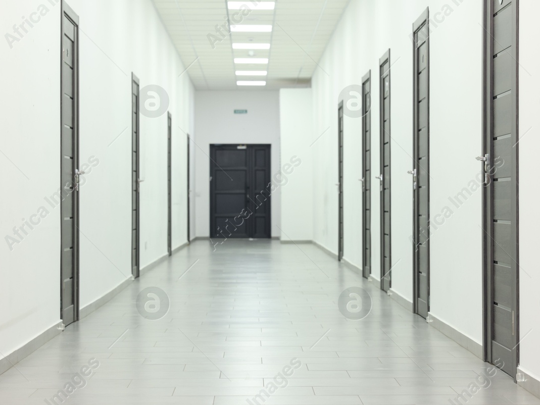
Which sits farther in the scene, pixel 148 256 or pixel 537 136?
pixel 148 256

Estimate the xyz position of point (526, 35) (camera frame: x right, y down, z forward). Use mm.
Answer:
(1317, -862, 3037)

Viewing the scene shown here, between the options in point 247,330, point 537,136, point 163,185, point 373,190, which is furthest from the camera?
point 163,185

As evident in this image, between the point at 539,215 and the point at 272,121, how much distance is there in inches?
501

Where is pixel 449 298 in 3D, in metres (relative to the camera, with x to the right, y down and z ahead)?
(1.31, 0.70, 4.30)

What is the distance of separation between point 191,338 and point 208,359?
24.0 inches

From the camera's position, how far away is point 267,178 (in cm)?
1549

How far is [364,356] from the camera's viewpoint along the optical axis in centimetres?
368

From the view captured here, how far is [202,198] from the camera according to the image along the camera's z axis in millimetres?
15261

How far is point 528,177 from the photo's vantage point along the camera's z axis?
301cm

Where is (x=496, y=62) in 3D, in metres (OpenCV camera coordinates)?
(1.34, -0.83, 3.50)

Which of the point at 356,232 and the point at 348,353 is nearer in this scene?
the point at 348,353

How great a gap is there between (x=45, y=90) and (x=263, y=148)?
11433 millimetres

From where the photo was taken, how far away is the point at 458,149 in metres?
4.05

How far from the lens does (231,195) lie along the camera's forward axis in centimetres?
1552

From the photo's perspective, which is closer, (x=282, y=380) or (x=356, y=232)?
(x=282, y=380)

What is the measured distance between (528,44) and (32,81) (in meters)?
3.04

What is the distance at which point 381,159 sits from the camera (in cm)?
664

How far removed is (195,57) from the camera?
38.9 feet

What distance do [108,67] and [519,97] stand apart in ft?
14.1

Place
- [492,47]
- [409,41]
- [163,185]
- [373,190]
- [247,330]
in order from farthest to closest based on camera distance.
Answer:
[163,185] → [373,190] → [409,41] → [247,330] → [492,47]

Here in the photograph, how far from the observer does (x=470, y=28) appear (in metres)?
3.85

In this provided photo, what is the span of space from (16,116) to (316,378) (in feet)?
7.82
